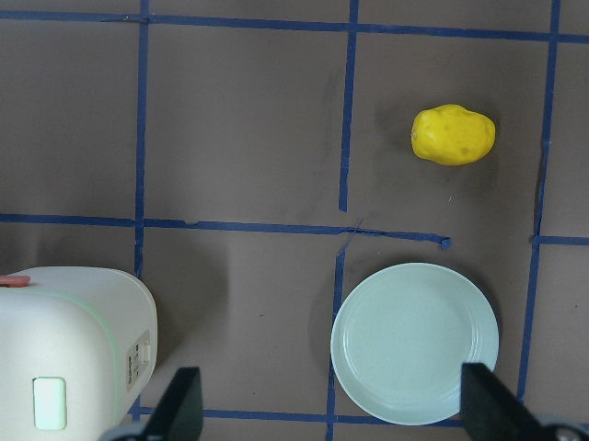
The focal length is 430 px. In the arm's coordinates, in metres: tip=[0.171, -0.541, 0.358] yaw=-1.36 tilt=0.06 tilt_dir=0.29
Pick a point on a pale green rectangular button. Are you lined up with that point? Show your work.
Pale green rectangular button: at (48, 388)
Going straight down, the gripper lands at: (309, 259)
Error right in the picture ≈ -0.215 m
Error up in the picture ≈ -0.078 m
Picture right, in the arm's axes = (cos(yaw), sin(yaw)) = (cos(-1.36), sin(-1.36)) = (0.209, -0.978)
Picture up, in the arm's axes = (-sin(yaw), cos(yaw)) = (0.978, 0.209)
Move = error right × picture right + error up × picture up = -0.215 × (0.209, -0.978) + (-0.078) × (0.978, 0.209) = (-0.121, 0.194) m
Goal = tip + move = (0.171, -0.541) + (-0.121, 0.194) = (0.050, -0.347) m
Length of the move = √((-0.121)² + 0.194²) = 0.229 m
Lined up (within 0.02 m)? 0.229 ≥ 0.02, so no
